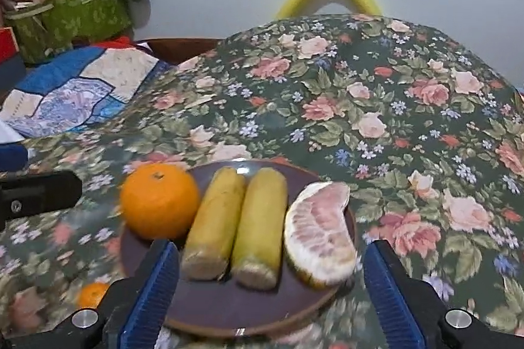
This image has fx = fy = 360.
After turning the image a quarter turn counterclockwise, would the peeled pink pomelo wedge sit below or above the banana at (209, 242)?
Above
To guard the peeled pink pomelo wedge against a sideways collision with the banana, on which side of the peeled pink pomelo wedge should a bumper go, left or right?
Left
